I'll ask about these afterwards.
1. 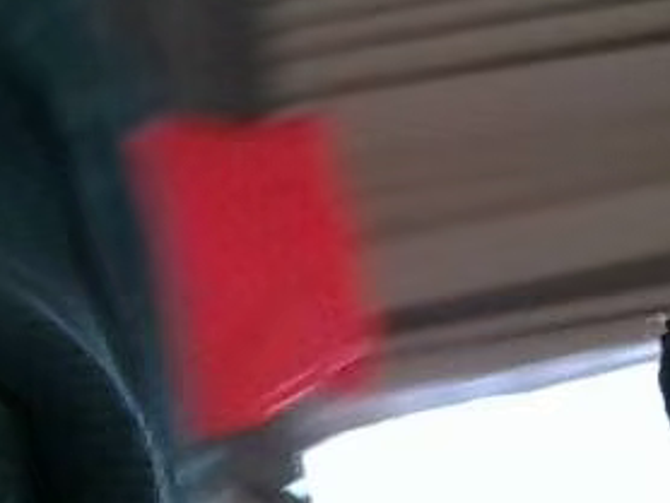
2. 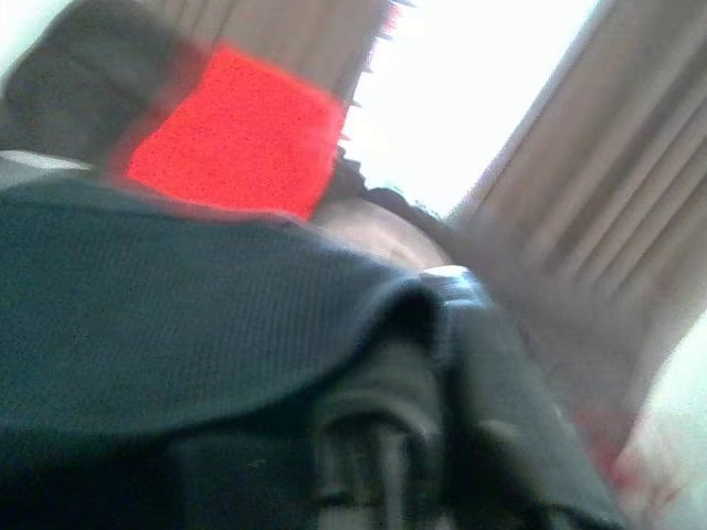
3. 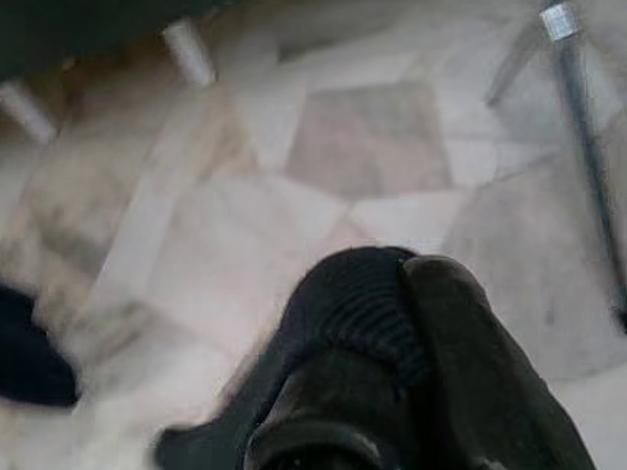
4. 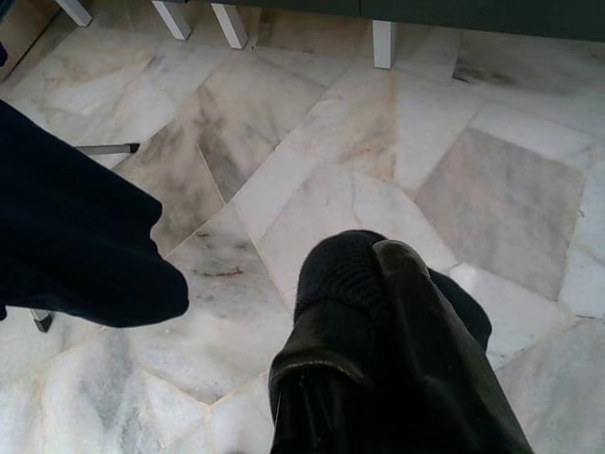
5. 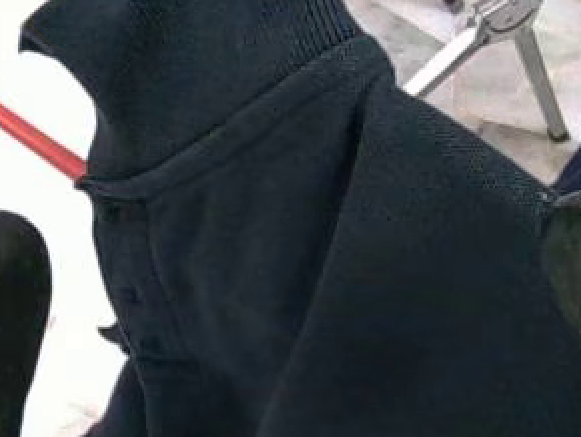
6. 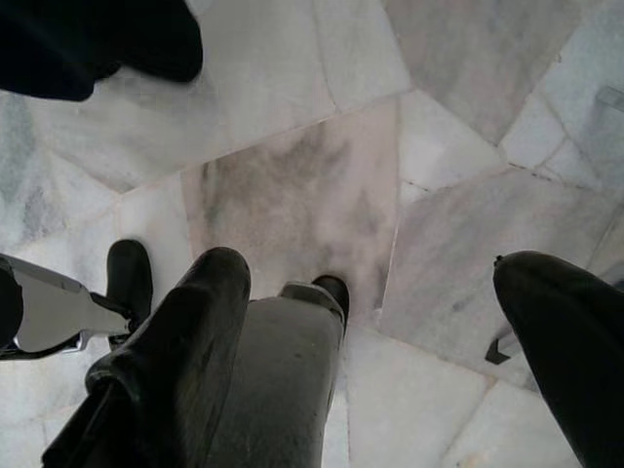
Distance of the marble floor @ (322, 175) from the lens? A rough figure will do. Somewhere near 0.62 m.
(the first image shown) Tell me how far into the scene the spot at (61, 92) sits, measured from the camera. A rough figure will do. About 0.09 m.
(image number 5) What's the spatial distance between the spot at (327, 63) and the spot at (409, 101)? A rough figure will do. Looks like 0.02 m.
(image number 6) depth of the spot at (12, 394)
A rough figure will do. About 0.66 m.
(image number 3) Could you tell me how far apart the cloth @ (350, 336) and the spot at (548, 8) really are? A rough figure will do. It's about 0.67 m.
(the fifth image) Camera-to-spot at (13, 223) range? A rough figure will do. Somewhere near 0.09 m.
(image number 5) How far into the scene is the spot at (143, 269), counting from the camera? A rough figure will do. The camera is 0.23 m from the spot at (143, 269).
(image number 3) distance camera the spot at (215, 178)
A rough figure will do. Approximately 1.12 m.
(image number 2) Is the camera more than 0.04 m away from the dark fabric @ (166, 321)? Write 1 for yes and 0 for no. 1
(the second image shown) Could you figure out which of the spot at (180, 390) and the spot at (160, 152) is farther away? The spot at (160, 152) is the more distant one.
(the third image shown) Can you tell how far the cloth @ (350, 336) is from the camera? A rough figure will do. That's 0.07 m.
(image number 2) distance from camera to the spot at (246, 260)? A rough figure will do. Maybe 0.08 m.
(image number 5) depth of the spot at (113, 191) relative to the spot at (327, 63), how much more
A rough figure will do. Roughly 0.04 m farther from the camera.
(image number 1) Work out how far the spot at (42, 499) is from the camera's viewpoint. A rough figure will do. Estimated at 0.09 m.
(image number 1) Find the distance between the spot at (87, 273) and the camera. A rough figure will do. Somewhere near 0.09 m.
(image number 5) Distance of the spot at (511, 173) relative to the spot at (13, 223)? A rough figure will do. About 0.11 m.
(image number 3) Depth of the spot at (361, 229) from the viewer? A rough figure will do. Around 0.96 m.
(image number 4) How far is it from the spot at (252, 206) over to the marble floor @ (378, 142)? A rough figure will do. Estimated: 0.31 m.
